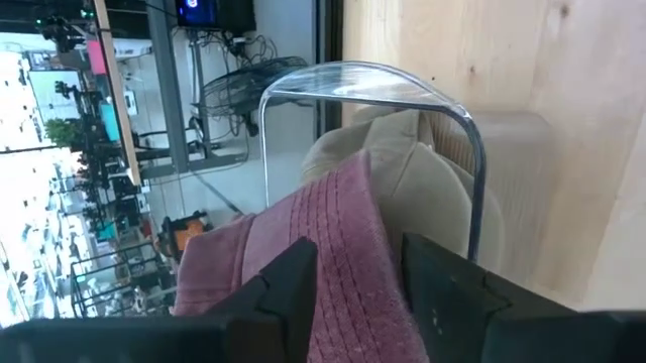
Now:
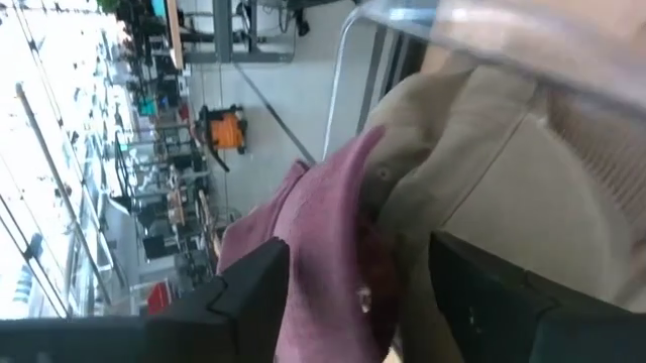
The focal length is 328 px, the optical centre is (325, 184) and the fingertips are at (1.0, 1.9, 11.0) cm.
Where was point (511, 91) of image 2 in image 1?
[402, 129]
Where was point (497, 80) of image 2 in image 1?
[390, 124]
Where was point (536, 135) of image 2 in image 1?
[426, 157]
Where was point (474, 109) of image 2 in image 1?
[379, 147]
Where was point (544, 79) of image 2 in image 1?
[423, 115]
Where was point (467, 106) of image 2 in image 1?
[374, 146]
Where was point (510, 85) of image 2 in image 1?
[400, 125]
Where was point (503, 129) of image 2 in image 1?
[402, 157]
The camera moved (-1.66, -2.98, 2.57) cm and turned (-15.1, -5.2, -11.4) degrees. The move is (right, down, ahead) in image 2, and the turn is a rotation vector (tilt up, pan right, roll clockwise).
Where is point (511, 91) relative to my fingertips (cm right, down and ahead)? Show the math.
Match in image 1: (402, 129)
Lens distortion: small
Corrected for the turn = (402, 129) rotated by (15.1, 5.2, 11.4) degrees = (461, 53)
Shift in x = 461 - 511 = -50 px
Pixels from centre = 461 - 325 = 136 px
Depth = (focal length * move right - pixels from centre * move ahead) / shift = (328 * (-1.66) - 136 * 2.57) / (-50) = (-544.48 - 349.52) / (-50) = -894 / (-50) = 17.9 cm
Right of the camera = (x - centre x) * depth / focal length = (511 - 325) * 17.9 / 328 = 10.2 cm
Down from the camera = (y - centre y) * depth / focal length = (91 - 184) * 17.9 / 328 = -5.1 cm
From the fingertips = (right, down, depth) - fingertips = (10.2, -5.1, 17.9) - (1.0, 1.9, 11.0) = (9.2, -7.0, 6.9) cm
If I closed now, would that point be between the fingertips? no
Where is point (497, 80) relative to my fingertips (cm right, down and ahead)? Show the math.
Match in image 1: (390, 124)
Lens distortion: small
Corrected for the turn = (390, 124) rotated by (15.1, 5.2, 11.4) degrees = (450, 45)
Shift in x = 450 - 497 = -47 px
Pixels from centre = 450 - 325 = 125 px
Depth = (focal length * move right - pixels from centre * move ahead) / shift = (328 * (-1.66) - 125 * 2.57) / (-47) = (-544.48 - 321.25) / (-47) = -865.73 / (-47) = 18.4 cm
Right of the camera = (x - centre x) * depth / focal length = (497 - 325) * 18.4 / 328 = 9.6 cm
Down from the camera = (y - centre y) * depth / focal length = (80 - 184) * 18.4 / 328 = -5.8 cm
From the fingertips = (right, down, depth) - fingertips = (9.6, -5.8, 18.4) - (1.0, 1.9, 11.0) = (8.6, -7.7, 7.4) cm
If I closed now, would that point be between the fingertips? no
